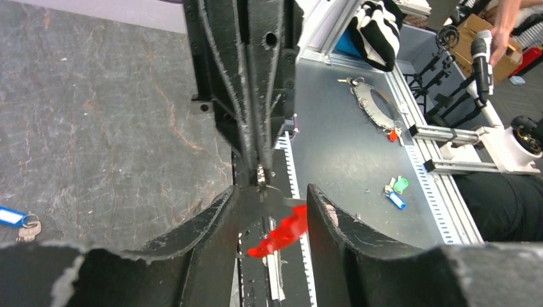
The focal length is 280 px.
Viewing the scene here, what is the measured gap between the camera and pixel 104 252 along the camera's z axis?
37 millimetres

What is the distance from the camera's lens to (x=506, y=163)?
77.5cm

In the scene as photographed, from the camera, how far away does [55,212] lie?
406 mm

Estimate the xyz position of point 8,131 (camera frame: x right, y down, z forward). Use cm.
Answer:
(-43.2, -3.7, 44.2)

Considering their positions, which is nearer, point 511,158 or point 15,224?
point 15,224

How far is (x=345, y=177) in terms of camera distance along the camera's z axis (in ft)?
2.026

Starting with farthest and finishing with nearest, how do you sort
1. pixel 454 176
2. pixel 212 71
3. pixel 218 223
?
pixel 454 176 → pixel 212 71 → pixel 218 223

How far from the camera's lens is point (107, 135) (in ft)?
1.616

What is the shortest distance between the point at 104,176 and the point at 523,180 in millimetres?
1022

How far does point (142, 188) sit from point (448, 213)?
679mm

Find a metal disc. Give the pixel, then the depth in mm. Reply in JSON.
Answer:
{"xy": [376, 105], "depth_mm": 779}

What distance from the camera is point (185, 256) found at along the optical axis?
0.197 ft

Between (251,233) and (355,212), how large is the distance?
9.03 inches

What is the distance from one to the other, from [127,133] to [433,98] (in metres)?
1.124

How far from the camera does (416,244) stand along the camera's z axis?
1.923 ft

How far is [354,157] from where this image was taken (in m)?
0.658

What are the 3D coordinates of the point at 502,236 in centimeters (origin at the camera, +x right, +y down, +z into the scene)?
(59.3, 21.4, 71.5)
